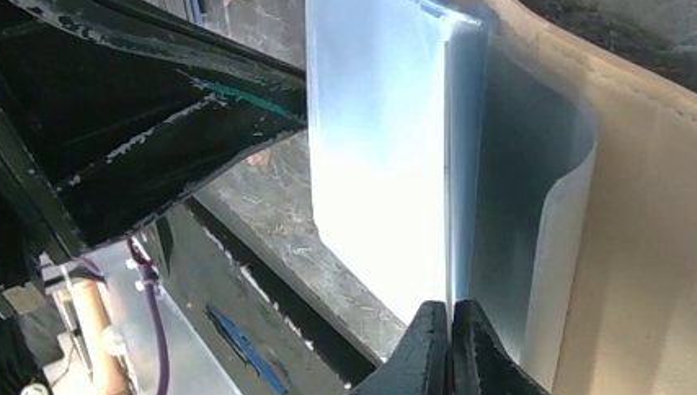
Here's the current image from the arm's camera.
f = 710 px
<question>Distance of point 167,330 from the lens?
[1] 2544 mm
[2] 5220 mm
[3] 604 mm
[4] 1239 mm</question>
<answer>3</answer>
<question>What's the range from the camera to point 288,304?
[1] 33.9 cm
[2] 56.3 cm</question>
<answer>1</answer>
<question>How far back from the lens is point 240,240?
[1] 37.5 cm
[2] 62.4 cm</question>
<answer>1</answer>
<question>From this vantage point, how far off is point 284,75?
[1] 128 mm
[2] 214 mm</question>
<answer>2</answer>
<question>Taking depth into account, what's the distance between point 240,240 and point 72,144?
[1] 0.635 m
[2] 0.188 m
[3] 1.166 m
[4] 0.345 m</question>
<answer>2</answer>
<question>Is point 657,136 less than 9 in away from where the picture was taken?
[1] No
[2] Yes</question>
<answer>2</answer>
